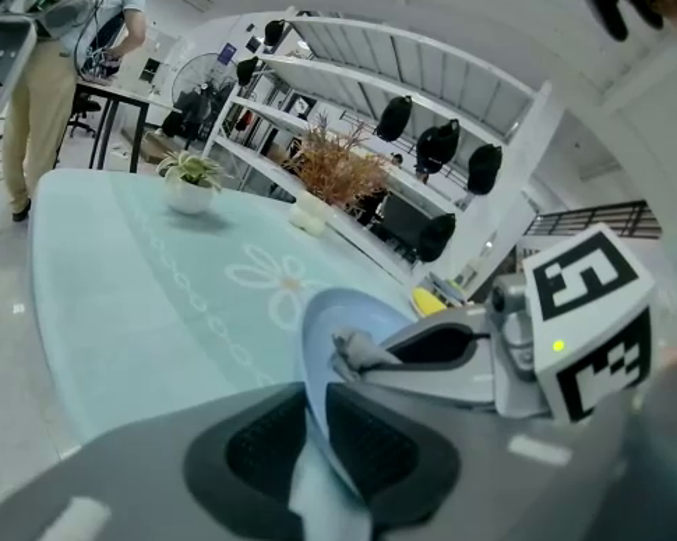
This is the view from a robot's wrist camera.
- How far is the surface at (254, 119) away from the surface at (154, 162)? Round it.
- 362 cm.
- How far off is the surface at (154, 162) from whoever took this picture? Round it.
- 193 cm.
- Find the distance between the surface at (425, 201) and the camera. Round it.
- 118 cm.
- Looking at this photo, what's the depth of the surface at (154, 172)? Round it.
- 177 cm.
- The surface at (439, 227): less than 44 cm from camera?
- No.
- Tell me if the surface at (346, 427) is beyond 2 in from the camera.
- Yes.
